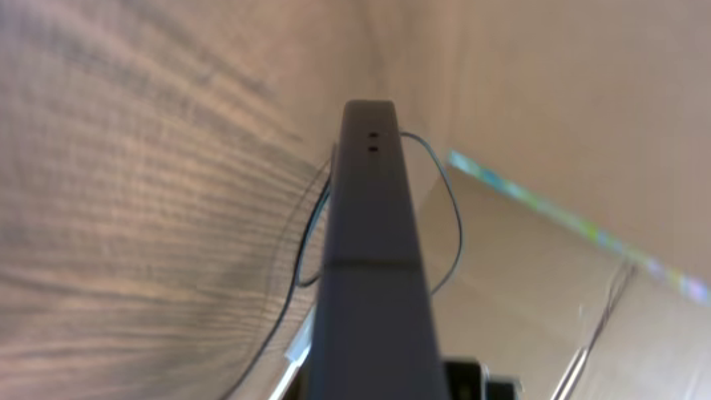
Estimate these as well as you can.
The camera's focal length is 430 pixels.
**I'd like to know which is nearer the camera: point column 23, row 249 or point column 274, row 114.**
point column 23, row 249

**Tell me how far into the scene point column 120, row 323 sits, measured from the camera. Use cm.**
22.6

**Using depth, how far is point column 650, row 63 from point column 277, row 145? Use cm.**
38.0

